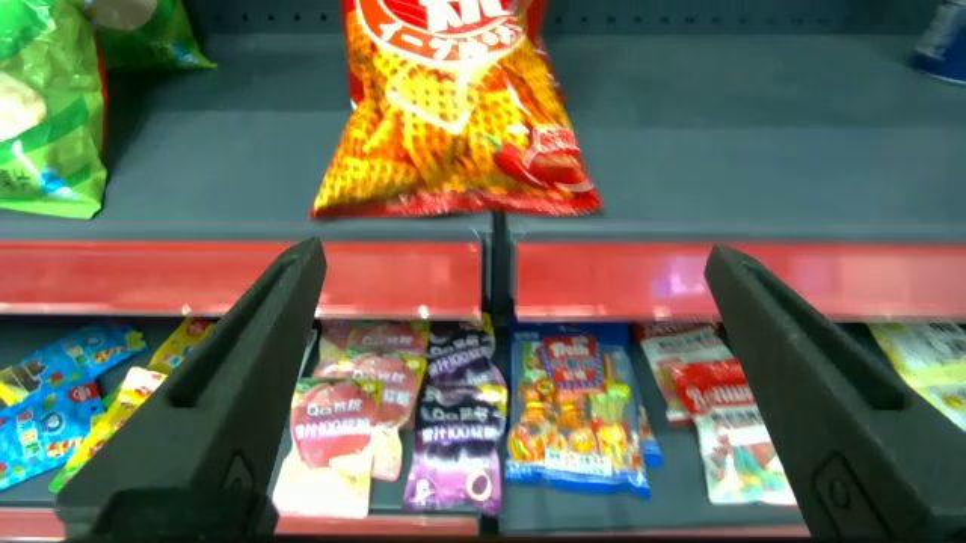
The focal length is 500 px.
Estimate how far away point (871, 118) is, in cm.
31.2
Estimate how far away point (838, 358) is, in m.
0.089
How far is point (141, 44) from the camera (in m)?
0.337
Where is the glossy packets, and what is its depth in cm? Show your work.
Pixel: (559, 423)
Edges: (512, 410), (640, 410)
Span in pixels = 640 − 512 = 128 px
Real span ≈ 13.6 cm
Distance from the camera = focal length × real span / span in pixels = 500 × 13.6 / 128 = 53.1 cm
